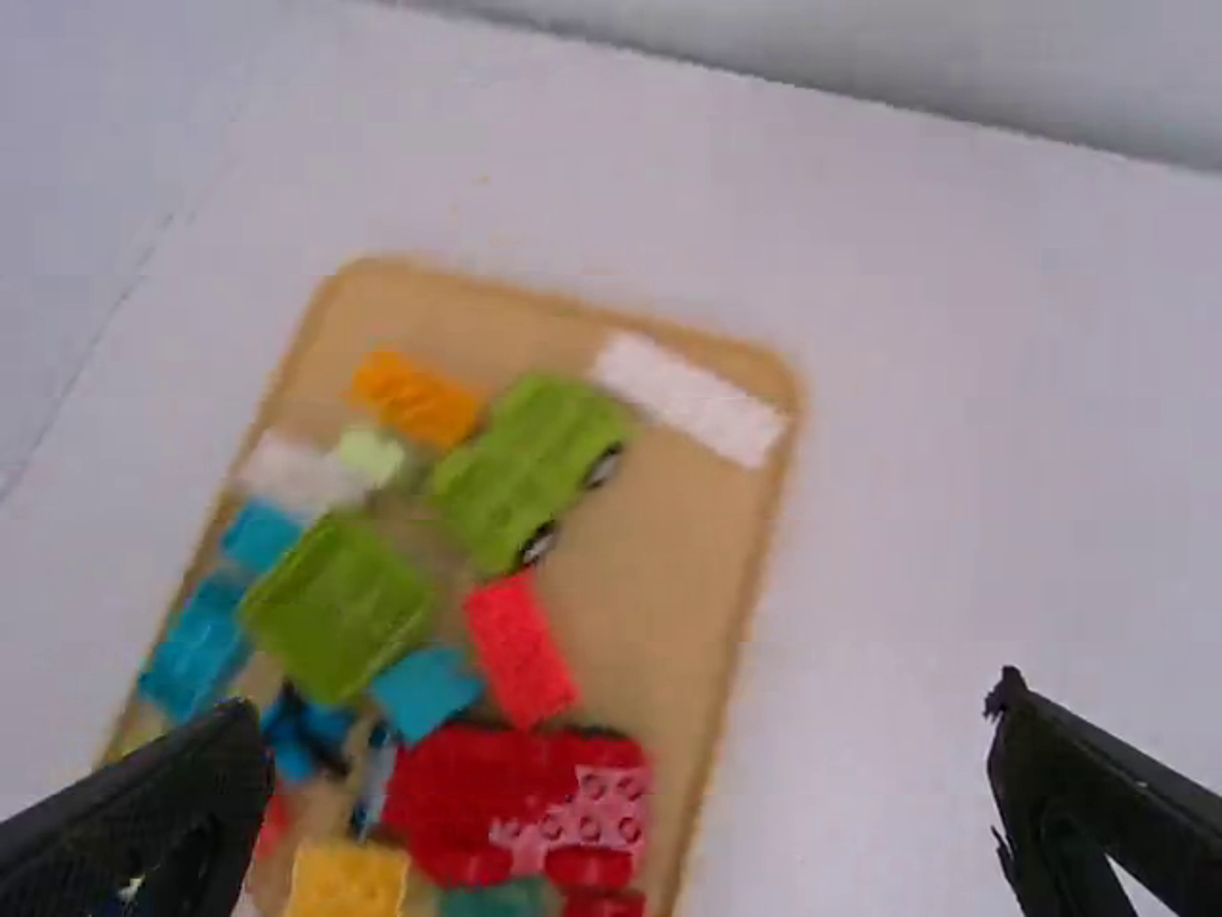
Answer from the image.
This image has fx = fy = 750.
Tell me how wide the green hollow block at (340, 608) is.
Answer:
Roughly 6.8 centimetres.
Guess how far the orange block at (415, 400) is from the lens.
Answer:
It's 36.4 centimetres away.
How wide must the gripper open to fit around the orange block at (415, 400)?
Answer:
It measures about 3.6 centimetres.
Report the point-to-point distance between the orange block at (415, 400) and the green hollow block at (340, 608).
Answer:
Straight line: 10.4 centimetres.
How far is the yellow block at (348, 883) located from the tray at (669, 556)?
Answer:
Straight line: 19.1 centimetres.
